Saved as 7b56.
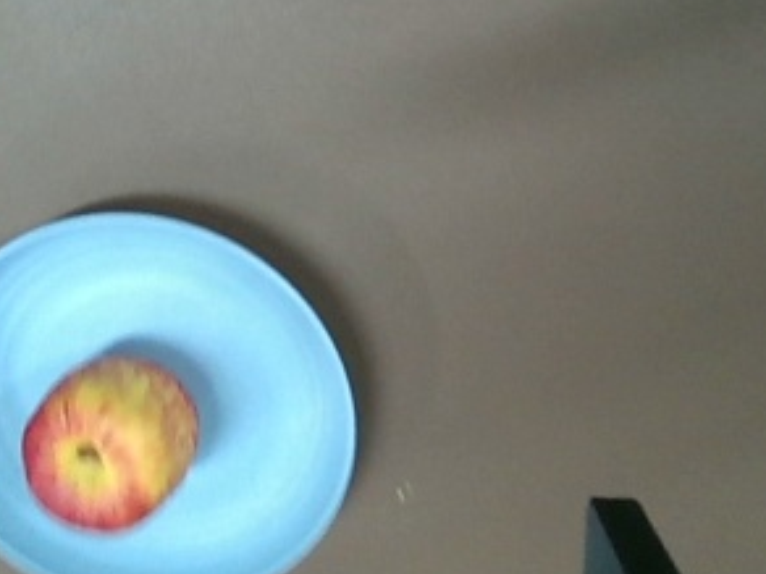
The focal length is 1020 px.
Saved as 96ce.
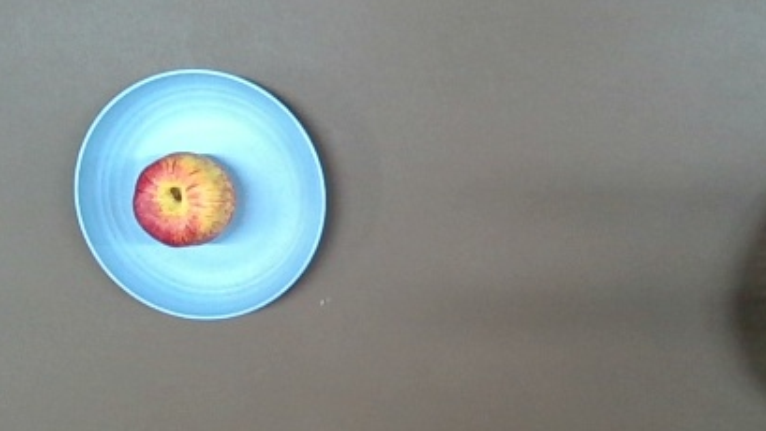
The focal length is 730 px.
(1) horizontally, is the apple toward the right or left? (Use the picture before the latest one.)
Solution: left
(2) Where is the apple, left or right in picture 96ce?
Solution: left
